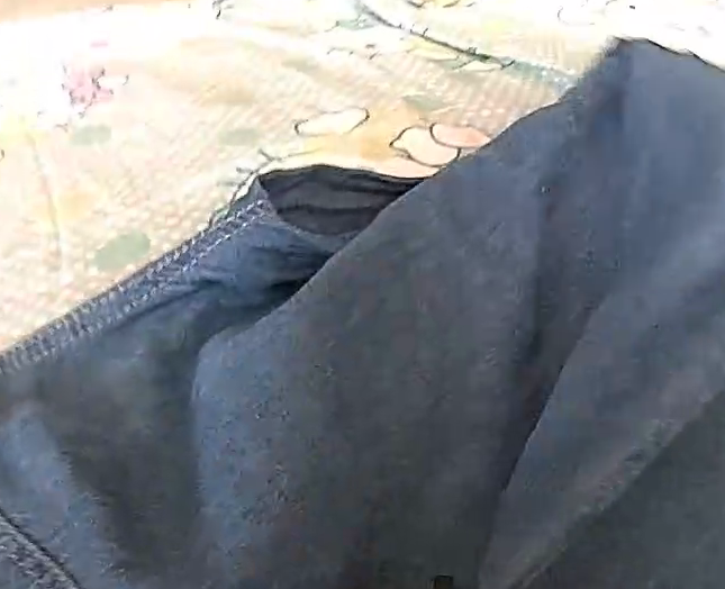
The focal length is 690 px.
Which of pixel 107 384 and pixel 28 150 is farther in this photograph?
pixel 28 150

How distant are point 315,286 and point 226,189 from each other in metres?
0.119

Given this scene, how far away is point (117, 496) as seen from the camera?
0.137 metres

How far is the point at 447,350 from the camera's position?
0.160 metres

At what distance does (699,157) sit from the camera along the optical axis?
220 mm

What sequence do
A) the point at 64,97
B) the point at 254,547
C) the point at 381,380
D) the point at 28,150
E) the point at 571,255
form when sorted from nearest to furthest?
the point at 254,547
the point at 381,380
the point at 571,255
the point at 28,150
the point at 64,97

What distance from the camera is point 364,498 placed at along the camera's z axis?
0.448 feet

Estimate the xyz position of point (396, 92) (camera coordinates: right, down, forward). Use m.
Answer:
(0.015, -0.104, 0.345)

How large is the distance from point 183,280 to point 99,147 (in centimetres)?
14.1

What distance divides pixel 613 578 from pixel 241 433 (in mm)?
89

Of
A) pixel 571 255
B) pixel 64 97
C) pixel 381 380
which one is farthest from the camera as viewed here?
pixel 64 97

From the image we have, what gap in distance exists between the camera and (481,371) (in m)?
0.157

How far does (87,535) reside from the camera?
129 mm

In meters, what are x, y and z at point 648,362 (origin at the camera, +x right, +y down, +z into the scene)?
(0.070, 0.015, 0.159)

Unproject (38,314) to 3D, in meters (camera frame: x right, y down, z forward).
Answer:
(-0.110, 0.002, 0.217)

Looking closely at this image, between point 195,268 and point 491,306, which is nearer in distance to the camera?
point 491,306

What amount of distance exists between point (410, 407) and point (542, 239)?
0.067 meters

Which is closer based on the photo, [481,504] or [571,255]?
[481,504]

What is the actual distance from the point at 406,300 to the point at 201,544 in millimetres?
74

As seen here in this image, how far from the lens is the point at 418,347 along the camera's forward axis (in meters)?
0.159

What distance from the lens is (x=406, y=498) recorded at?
0.138 m

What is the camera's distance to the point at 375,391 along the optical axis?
0.495 ft

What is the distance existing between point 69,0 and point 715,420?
55.2 cm
